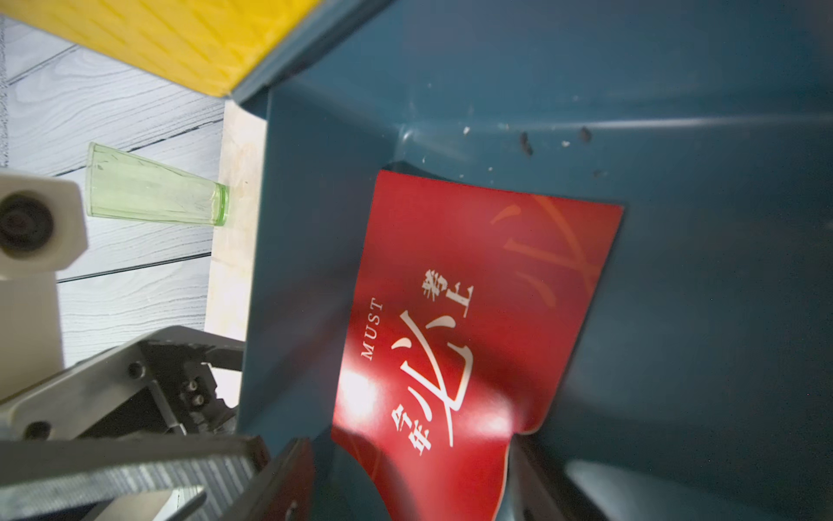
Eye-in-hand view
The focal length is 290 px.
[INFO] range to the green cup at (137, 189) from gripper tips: 0.44 metres.
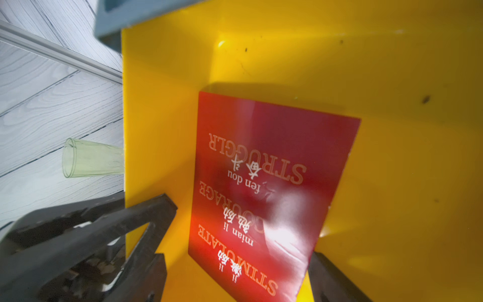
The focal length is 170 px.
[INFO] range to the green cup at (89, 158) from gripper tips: 0.43 metres.
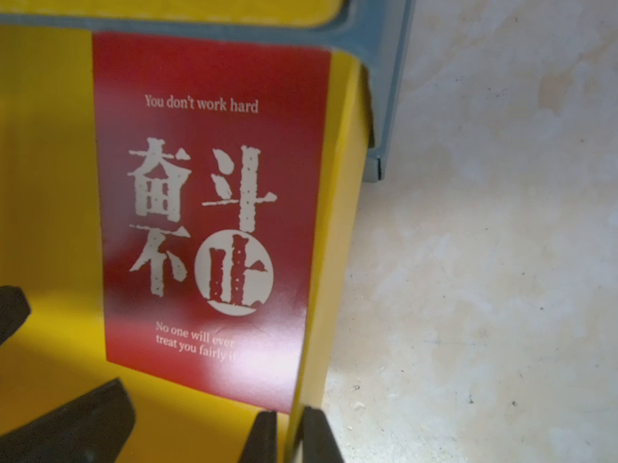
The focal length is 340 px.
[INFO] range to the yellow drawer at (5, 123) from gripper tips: 0.19 metres.
